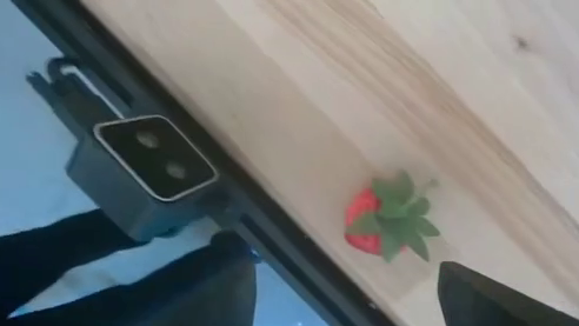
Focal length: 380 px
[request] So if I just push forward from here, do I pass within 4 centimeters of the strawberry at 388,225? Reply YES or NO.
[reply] YES.
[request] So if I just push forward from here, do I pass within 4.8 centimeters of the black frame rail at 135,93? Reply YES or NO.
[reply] NO.
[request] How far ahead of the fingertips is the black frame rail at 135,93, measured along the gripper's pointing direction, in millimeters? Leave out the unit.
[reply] 99
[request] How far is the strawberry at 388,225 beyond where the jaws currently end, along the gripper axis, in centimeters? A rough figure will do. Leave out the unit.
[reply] 4
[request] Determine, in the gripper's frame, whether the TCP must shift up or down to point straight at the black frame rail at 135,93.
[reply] up
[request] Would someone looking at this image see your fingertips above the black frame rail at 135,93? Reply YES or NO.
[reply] NO.
